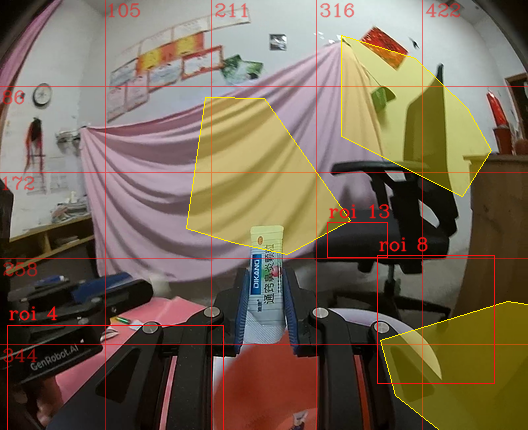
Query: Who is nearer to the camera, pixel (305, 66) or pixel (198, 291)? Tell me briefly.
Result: Going with pixel (305, 66).
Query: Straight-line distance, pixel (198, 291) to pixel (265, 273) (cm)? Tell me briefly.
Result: About 122.0 cm, straight-line.
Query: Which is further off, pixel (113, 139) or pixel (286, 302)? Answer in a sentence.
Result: Pixel (113, 139) is deeper.
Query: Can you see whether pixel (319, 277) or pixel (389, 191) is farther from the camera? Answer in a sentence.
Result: I think pixel (319, 277).
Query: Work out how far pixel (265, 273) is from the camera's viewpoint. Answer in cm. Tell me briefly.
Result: Around 12.1 cm.
